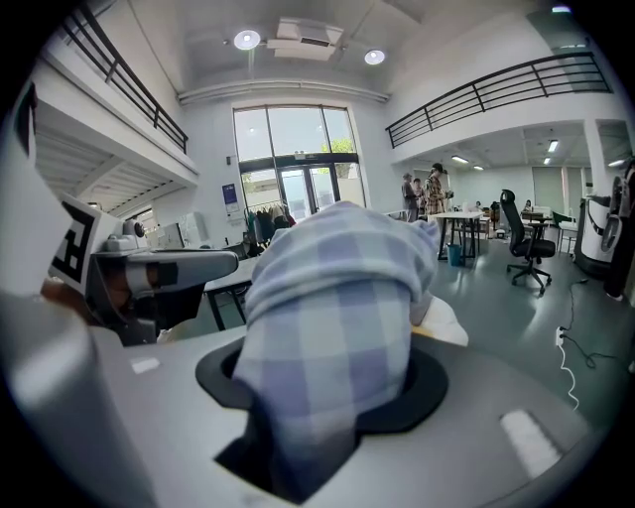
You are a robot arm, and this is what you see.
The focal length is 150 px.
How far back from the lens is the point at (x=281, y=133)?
329 cm

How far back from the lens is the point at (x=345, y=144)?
398 cm

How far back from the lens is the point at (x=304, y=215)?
390 cm

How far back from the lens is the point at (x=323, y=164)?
380 cm

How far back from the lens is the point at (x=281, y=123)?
324 cm

